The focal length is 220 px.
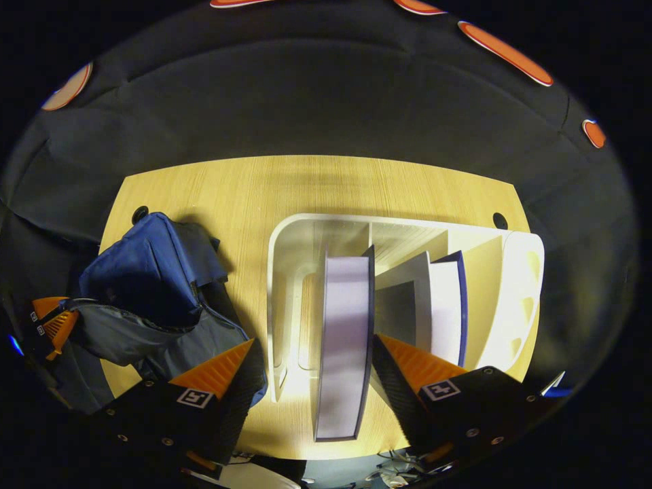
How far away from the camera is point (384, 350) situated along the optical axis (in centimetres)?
12.2

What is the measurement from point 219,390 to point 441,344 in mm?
129

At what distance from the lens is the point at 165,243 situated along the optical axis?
0.241 meters

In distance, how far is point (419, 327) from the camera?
132 mm

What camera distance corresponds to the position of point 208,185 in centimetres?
38.3

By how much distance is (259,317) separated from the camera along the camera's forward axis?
1.056 feet

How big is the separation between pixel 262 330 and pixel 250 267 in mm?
119

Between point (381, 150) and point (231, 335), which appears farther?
point (381, 150)

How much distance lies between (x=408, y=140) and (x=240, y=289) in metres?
0.403

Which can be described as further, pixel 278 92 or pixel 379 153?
pixel 379 153

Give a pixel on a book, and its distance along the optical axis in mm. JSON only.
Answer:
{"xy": [344, 339], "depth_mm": 113}

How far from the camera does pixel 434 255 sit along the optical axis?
216 mm

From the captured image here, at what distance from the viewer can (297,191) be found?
1.280 ft

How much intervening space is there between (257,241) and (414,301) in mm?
284

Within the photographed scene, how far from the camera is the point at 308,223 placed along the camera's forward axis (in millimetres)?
180

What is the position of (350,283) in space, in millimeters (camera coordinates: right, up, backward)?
(15, -26, -125)

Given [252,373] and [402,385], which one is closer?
[402,385]

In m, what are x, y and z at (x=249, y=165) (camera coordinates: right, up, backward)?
(-0.153, 0.185, -0.401)
